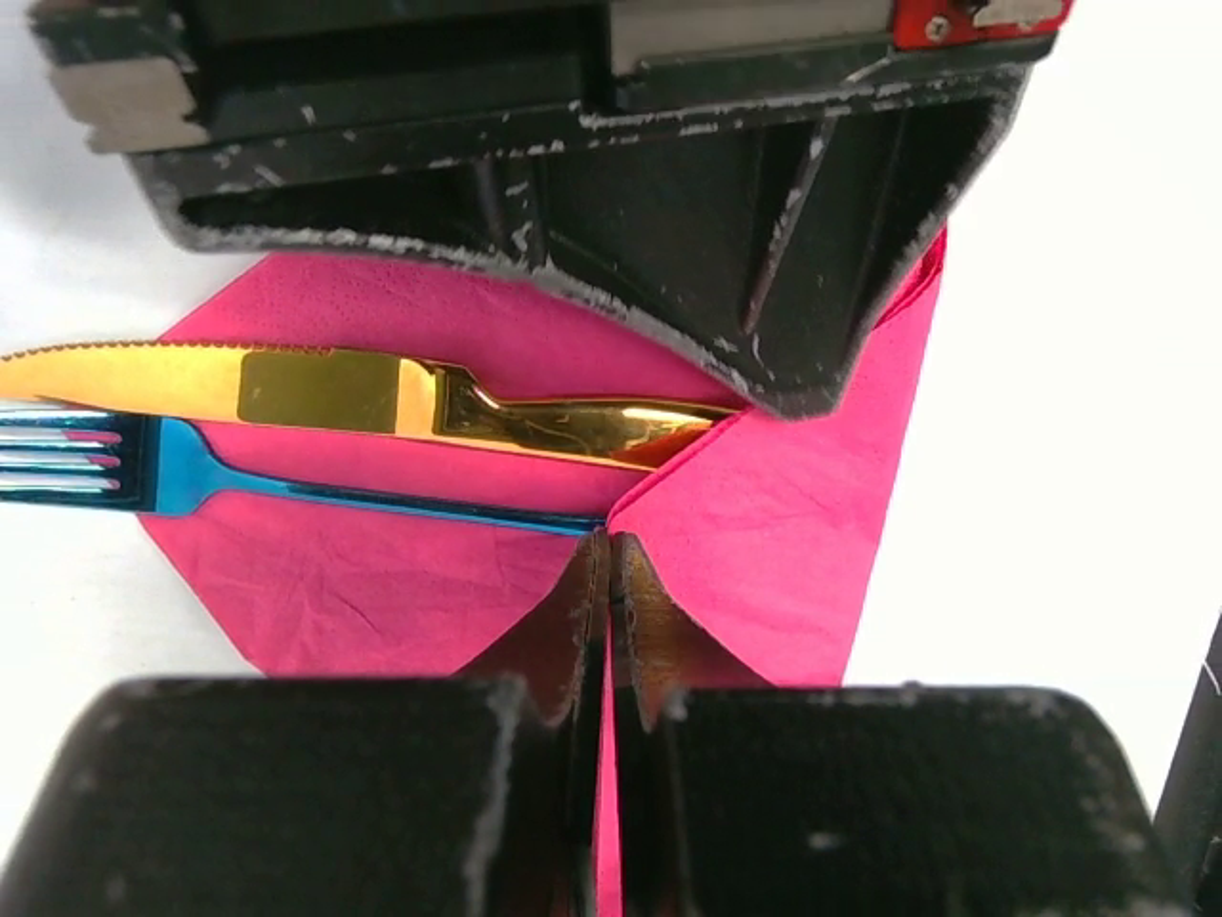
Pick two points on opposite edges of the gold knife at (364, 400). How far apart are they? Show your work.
Real span ≈ 1.9 cm
Opposite edges: (361, 432), (370, 352)
Apparent span = √((370 - 361)² + (432 - 352)²) = 81 px
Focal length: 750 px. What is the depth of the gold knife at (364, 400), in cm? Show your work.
Depth = focal length · real span / apparent span = 750 · 1.9 / 81 = 17.6 cm
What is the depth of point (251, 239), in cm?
8.2
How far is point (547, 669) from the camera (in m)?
0.083
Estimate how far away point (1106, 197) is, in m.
0.176
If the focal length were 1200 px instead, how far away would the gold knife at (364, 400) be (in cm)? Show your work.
Depth = focal length · real span / apparent span = 1200 · 1.9 / 81 = 28.1 cm
